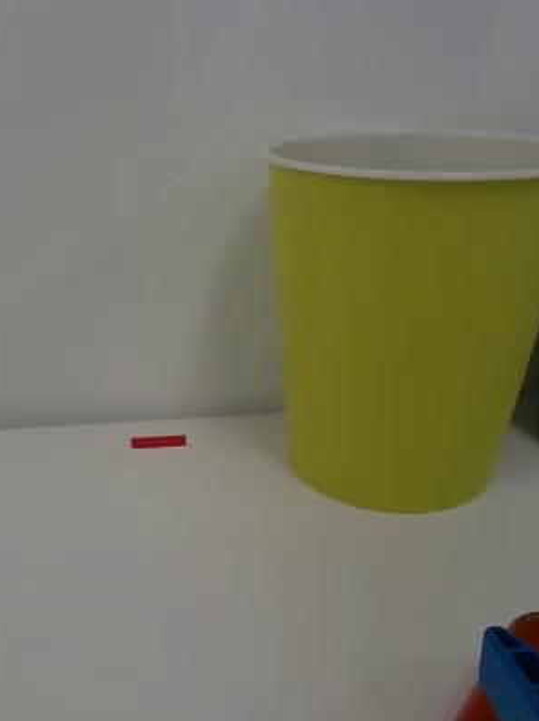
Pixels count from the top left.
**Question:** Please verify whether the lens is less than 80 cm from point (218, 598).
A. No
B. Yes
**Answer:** B

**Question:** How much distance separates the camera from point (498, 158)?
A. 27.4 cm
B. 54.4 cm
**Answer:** B

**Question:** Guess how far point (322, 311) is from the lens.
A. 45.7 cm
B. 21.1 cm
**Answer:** A

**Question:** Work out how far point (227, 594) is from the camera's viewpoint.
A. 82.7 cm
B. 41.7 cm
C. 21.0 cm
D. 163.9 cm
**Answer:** B

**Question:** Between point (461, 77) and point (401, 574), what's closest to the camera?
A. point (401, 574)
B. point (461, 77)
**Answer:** A

